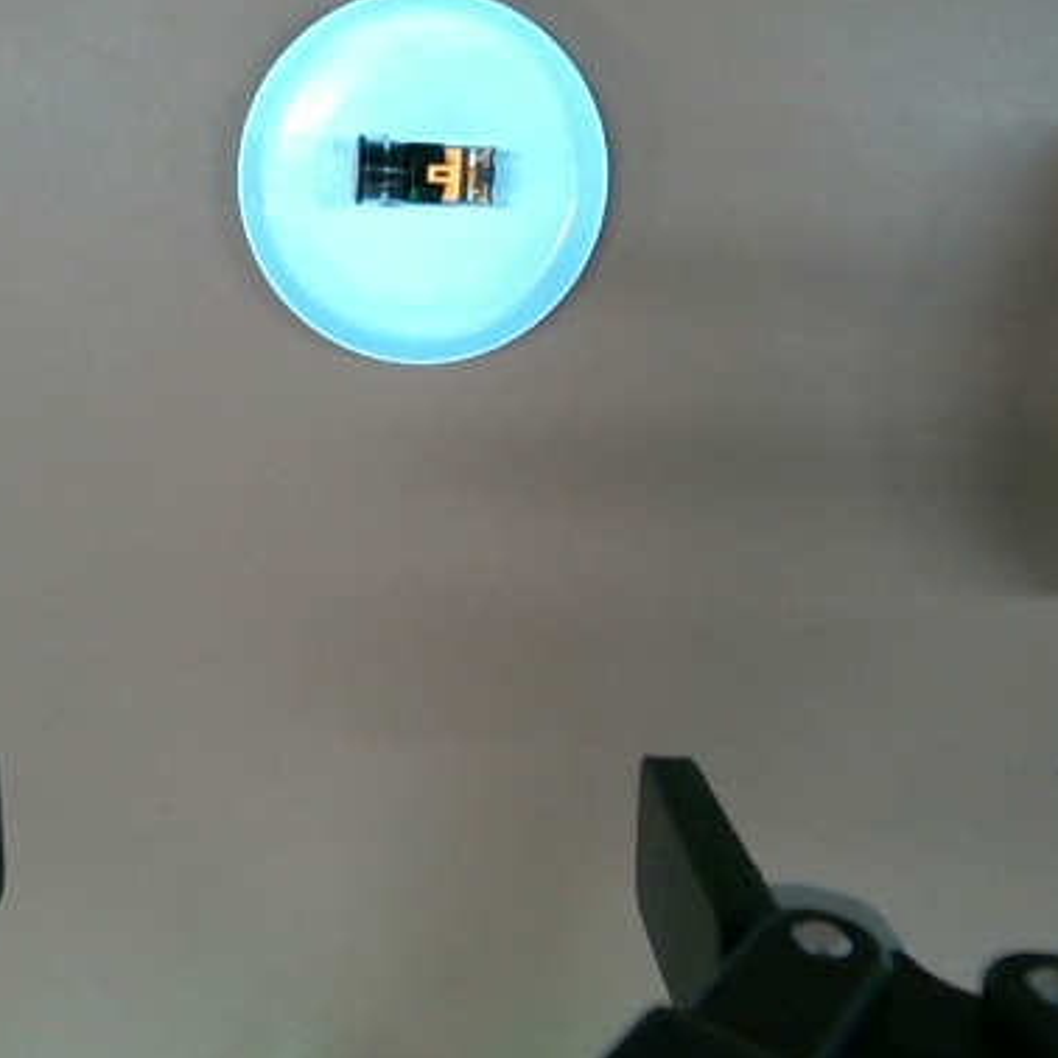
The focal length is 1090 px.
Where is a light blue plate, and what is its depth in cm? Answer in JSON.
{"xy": [418, 65], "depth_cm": 54.1}
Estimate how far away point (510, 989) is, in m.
0.667
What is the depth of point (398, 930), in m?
0.659
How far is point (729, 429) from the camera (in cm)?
58.6
